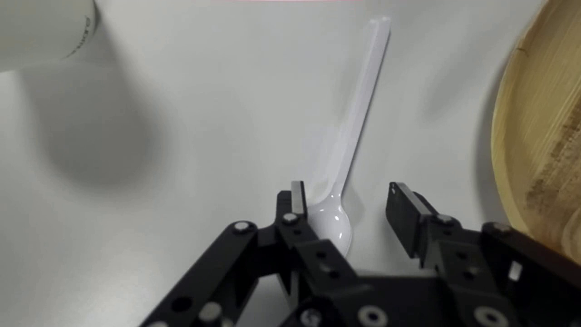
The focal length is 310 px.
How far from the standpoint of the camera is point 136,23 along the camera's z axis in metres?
0.170

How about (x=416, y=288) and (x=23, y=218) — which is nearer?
(x=416, y=288)

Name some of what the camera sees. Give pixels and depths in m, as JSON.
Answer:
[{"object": "wooden plate", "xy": [535, 149], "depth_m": 0.193}, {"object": "pale cup", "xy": [41, 32], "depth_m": 0.128}, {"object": "white spoon", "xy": [355, 127], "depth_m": 0.191}]

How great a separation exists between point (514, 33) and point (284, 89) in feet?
0.435

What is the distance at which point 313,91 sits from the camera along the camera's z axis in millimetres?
183

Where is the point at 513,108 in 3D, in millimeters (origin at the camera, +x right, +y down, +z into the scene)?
(131, -31, 179)

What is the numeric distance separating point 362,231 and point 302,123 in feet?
0.286

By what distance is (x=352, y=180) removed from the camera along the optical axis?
203 millimetres

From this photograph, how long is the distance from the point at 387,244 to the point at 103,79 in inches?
8.27

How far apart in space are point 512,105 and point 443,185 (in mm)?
61

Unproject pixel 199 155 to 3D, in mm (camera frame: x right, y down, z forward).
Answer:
(-54, -5, 196)

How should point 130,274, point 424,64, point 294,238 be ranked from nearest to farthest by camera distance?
point 294,238
point 424,64
point 130,274

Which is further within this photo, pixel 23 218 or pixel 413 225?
pixel 23 218

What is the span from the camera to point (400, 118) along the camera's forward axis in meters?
0.190

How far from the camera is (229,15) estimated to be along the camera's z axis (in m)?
0.169

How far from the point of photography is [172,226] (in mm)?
212

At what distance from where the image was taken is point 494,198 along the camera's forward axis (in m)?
0.209

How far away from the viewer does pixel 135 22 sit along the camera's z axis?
0.557ft
